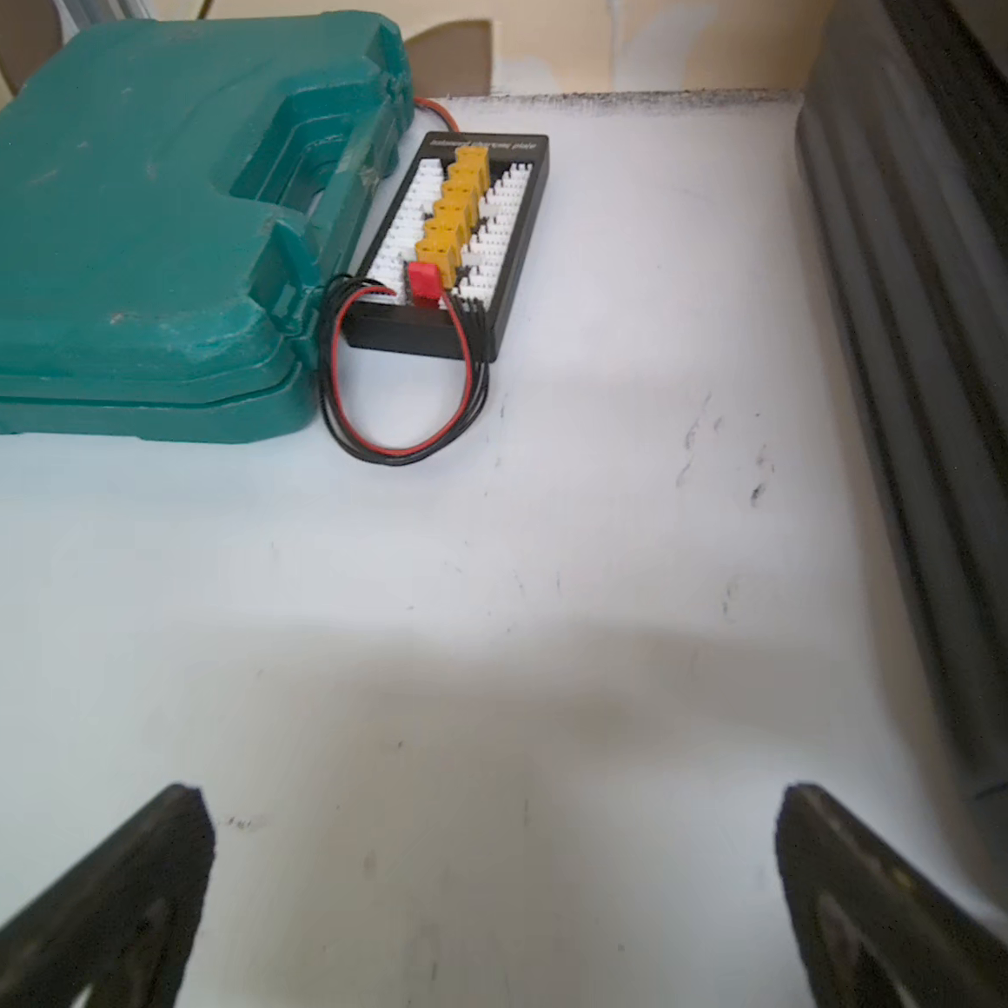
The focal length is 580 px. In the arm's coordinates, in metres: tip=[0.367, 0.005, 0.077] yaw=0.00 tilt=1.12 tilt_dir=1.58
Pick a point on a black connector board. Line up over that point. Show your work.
Black connector board: pixel (401, 325)
Going straight down, the gripper lands at: (504, 861)
Offset right in the image ≈ -0.037 m
Offset up in the image ≈ 0.170 m
Image right, in the arm's axes = (cos(yaw), sin(yaw)) = (cos(0.00), sin(0.00)) = (1.000, 0.000)
Image up, in the arm's axes = (-sin(yaw), cos(yaw)) = (0.000, 1.000)
Move = offset right × image right + offset up × image up = -0.037 × (1.000, 0.000) + 0.170 × (0.000, 1.000) = (-0.037, 0.170) m
Target = tip + move = (0.367, 0.005) + (-0.037, 0.170) = (0.330, 0.175) m
Length of the move = √((-0.037)² + 0.170²) = 0.174 m
Already lined up (within 0.02 m)? 0.174 ≥ 0.02, so no
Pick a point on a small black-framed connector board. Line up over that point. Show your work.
Small black-framed connector board: pixel (475, 242)
Going straight down, the gripper lands at: (504, 861)
Offset right in the image ≈ -0.007 m
Offset up in the image ≈ 0.217 m
Image right, in the arm's axes = (cos(yaw), sin(yaw)) = (cos(0.00), sin(0.00)) = (1.000, 0.000)
Image up, in the arm's axes = (-sin(yaw), cos(yaw)) = (0.000, 1.000)
Move = offset right × image right + offset up × image up = -0.007 × (1.000, 0.000) + 0.217 × (0.000, 1.000) = (-0.007, 0.217) m
Target = tip + move = (0.367, 0.005) + (-0.007, 0.217) = (0.360, 0.222) m
Length of the move = √((-0.007)² + 0.217²) = 0.217 m
Already lined up (within 0.02 m)? 0.217 ≥ 0.02, so no
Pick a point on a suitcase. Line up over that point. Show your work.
Suitcase: pixel (87, 281)
Going straight down, the gripper lands at: (504, 861)
Offset right in the image ≈ -0.135 m
Offset up in the image ≈ 0.152 m
Image right, in the arm's axes = (cos(yaw), sin(yaw)) = (cos(0.00), sin(0.00)) = (1.000, 0.000)
Image up, in the arm's axes = (-sin(yaw), cos(yaw)) = (0.000, 1.000)
Move = offset right × image right + offset up × image up = -0.135 × (1.000, 0.000) + 0.152 × (0.000, 1.000) = (-0.135, 0.152) m
Target = tip + move = (0.367, 0.005) + (-0.135, 0.152) = (0.232, 0.157) m
Length of the move = √((-0.135)² + 0.152²) = 0.203 m
Already lined up (within 0.02 m)? 0.203 ≥ 0.02, so no
